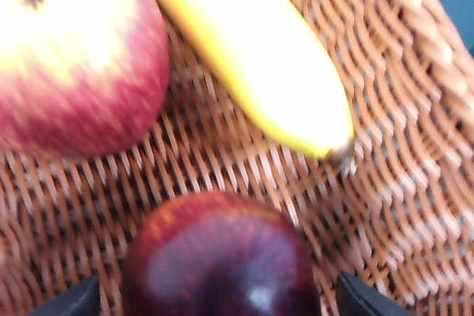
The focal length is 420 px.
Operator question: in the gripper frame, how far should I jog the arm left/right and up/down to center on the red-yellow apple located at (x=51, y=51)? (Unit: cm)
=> left 4.6 cm, up 6.5 cm
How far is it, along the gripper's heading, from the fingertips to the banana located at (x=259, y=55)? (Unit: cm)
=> 4.4 cm
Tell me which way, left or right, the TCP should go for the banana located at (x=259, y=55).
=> right
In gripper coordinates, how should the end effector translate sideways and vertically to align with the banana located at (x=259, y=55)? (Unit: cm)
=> right 1.2 cm, up 6.2 cm
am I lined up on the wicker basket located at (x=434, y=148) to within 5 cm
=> no
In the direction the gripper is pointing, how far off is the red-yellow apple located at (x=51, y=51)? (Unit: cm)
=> 1.4 cm
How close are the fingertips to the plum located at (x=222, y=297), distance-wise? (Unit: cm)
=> 1.7 cm
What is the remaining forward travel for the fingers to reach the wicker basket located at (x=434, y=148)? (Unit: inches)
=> 1.1 in
